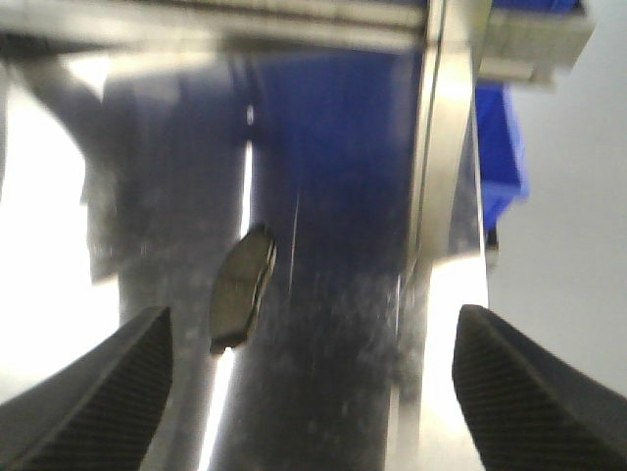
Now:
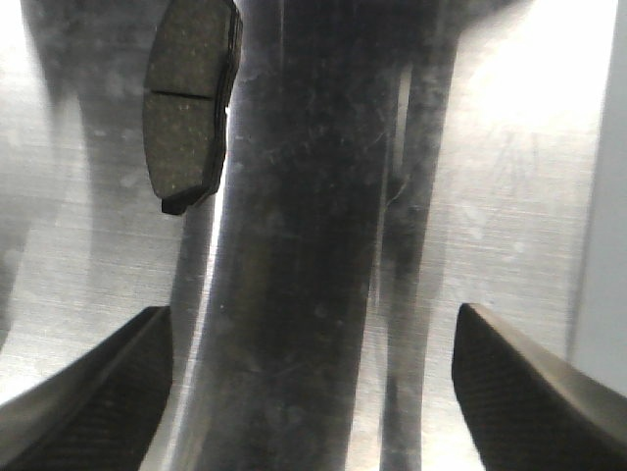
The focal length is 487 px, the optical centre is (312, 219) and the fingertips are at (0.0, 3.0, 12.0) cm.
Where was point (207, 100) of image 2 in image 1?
[252, 284]
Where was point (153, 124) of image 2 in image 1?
[217, 294]
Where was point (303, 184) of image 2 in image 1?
[306, 337]
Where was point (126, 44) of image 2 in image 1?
[208, 259]
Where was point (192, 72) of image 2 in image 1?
[246, 269]
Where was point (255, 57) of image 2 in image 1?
[280, 268]
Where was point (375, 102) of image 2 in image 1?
[353, 293]
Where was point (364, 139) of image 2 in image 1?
[346, 313]
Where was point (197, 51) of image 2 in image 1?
[251, 259]
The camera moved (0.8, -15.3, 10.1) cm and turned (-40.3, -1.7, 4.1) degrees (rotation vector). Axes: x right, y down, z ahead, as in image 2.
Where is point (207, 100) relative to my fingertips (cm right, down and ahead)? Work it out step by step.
Same point in image 1: (252, 284)
Lens distortion: small
Corrected for the turn = (252, 284) rotated by (40.3, 1.7, -4.1) degrees = (250, -88)
Parallax in y = -88 − 100 = -188 px
Pixels from centre = -88 − 219 = -307 px
Depth = (focal length × move down − pixels from centre × move ahead) / parallax = (487 × (-15.3) − (-307) × 10.1) / (-188) = (-7451.1 − (-3100.7)) / (-188) = -4350.4 / (-188) = 23.1 cm
Right of the camera = (x − centre x) × depth / focal length = (207 − 312) × 23.1 / 487 = -5.0 cm
Down from the camera = (y − centre y) × depth / focal length = (100 − 219) × 23.1 / 487 = -5.6 cm
Offset = (right, down, depth) − fingertips = (-5.0, -5.6, 23.1) − (0.0, 3.0, 12.0) = (-5.0, -8.6, 11.1) cm
Would closing now pinch that exact spot? no
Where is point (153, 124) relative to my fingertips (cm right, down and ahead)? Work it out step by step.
Same point in image 1: (217, 294)
Lens distortion: small
Corrected for the turn = (217, 294) rotated by (40.3, 1.7, -4.1) degrees = (212, -71)
Parallax in y = -71 − 124 = -195 px
Pixels from centre = -71 − 219 = -290 px
Depth = (focal length × move down − pixels from centre × move ahead) / parallax = (487 × (-15.3) − (-290) × 10.1) / (-195) = (-7451.1 − (-2929)) / (-195) = -4522.1 / (-195) = 23.2 cm
Right of the camera = (x − centre x) × depth / focal length = (153 − 312) × 23.2 / 487 = -7.6 cm
Down from the camera = (y − centre y) × depth / focal length = (124 − 219) × 23.2 / 487 = -4.5 cm
Offset = (right, down, depth) − fingertips = (-7.6, -4.5, 23.2) − (0.0, 3.0, 12.0) = (-7.6, -7.5, 11.2) cm
Would closing now pinch that exact spot? no
